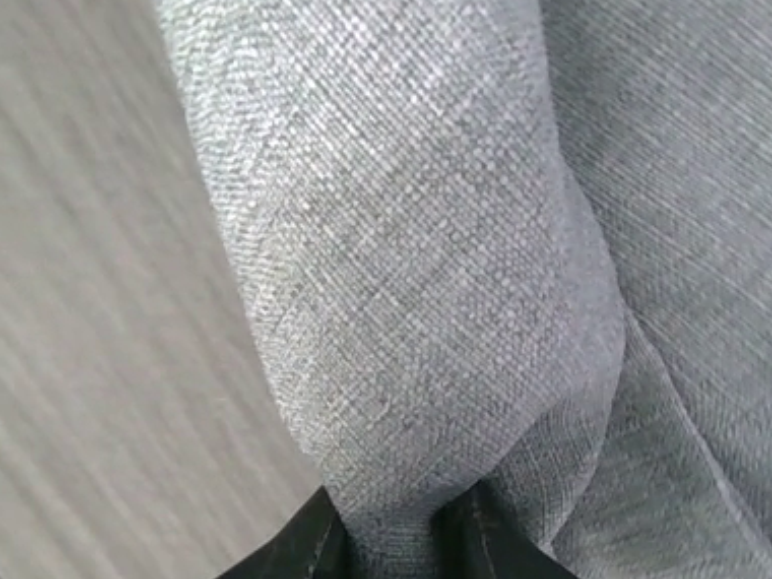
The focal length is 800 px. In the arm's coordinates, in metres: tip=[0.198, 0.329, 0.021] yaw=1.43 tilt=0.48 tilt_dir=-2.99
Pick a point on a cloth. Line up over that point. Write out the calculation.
Cloth: pixel (657, 226)
Spot straight below the gripper: (408, 499)
Gap right in the picture: about 0.039 m
Gap up in the picture: about 0.052 m
Picture right, in the arm's axes = (cos(yaw), sin(yaw)) = (cos(1.43), sin(1.43)) = (0.140, 0.990)
Picture up, in the arm's axes = (-sin(yaw), cos(yaw)) = (-0.990, 0.140)
Move = gap right * picture right + gap up * picture up = 0.039 * (0.140, 0.990) + 0.052 * (-0.990, 0.140) = (-0.046, 0.046) m
Goal = tip + move = (0.198, 0.329) + (-0.046, 0.046) = (0.152, 0.375) m
Length of the move = sqrt((-0.046)^2 + 0.046^2) = 0.065 m
Lined up before moving (within 0.02 m)? 0.065 >= 0.02, so no
